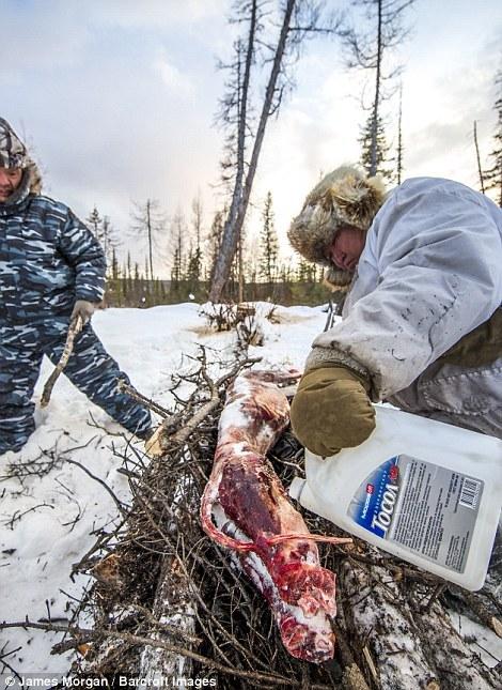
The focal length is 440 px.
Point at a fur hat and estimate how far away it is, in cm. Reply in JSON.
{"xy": [333, 214], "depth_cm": 133.8}
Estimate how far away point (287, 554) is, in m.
0.937
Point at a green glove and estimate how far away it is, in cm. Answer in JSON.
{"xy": [331, 410], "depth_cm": 86.0}
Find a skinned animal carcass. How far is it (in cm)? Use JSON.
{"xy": [269, 517], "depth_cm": 101.4}
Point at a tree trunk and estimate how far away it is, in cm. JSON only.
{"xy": [172, 615], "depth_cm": 99.9}
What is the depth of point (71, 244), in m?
2.288
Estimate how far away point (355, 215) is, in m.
1.322
